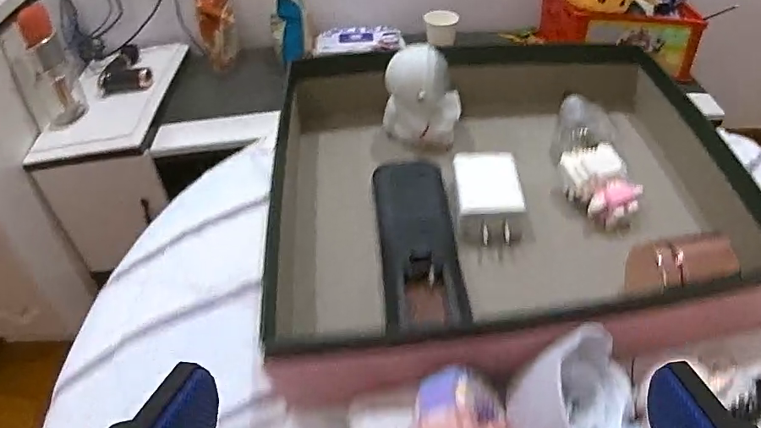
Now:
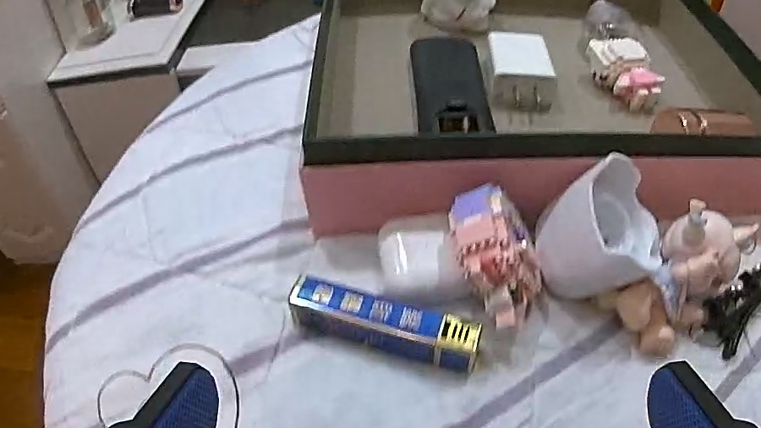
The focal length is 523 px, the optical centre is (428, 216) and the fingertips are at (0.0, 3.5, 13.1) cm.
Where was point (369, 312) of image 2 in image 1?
out of view
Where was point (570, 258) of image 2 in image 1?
out of view
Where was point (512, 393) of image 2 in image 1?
out of view
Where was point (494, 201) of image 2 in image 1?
[459, 390]
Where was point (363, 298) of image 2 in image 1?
out of view
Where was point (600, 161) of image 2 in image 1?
[569, 336]
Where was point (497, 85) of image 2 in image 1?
[464, 224]
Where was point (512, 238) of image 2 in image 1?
out of view
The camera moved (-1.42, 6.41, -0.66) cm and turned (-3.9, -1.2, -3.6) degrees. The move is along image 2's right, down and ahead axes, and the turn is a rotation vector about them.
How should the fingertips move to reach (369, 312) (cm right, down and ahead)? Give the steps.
Match in image 1: out of view, so can't triangulate
Depth: about 20.6 cm
Right of the camera = (x - centre x) * depth / focal length = (369 - 428) * 20.6 / 523 = -2.3 cm
Down from the camera = (y - centre y) * depth / focal length = (312 - 216) * 20.6 / 523 = 3.8 cm
From the fingertips = (right, down, depth) - fingertips = (-2.3, 3.8, 20.6) - (0.0, 3.5, 13.1) = (-2.3, 0.3, 7.5) cm
Between the fingers? no
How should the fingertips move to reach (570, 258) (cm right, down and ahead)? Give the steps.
Match in image 1: out of view, so can't triangulate
Depth: about 21.6 cm
Right of the camera: about 6.0 cm
Down from the camera: about 1.8 cm
From the fingertips = (right, down, depth) - fingertips = (6.0, 1.8, 21.6) - (0.0, 3.5, 13.1) = (6.0, -1.7, 8.5) cm
Between the fingers? no
